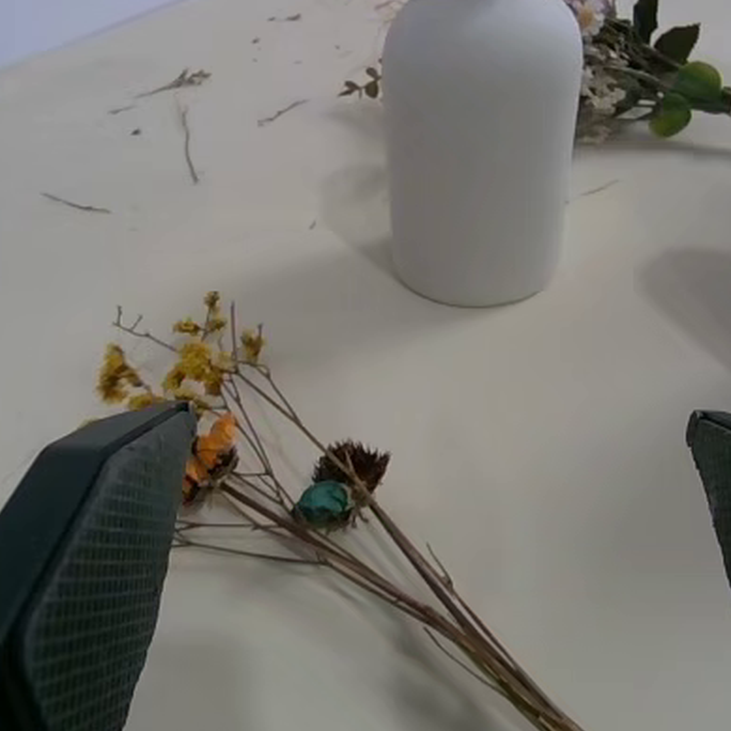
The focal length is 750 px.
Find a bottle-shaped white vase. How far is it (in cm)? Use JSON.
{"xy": [482, 51], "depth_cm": 25.8}
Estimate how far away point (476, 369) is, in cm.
30.6
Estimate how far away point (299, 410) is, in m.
0.289
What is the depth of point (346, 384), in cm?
30.1
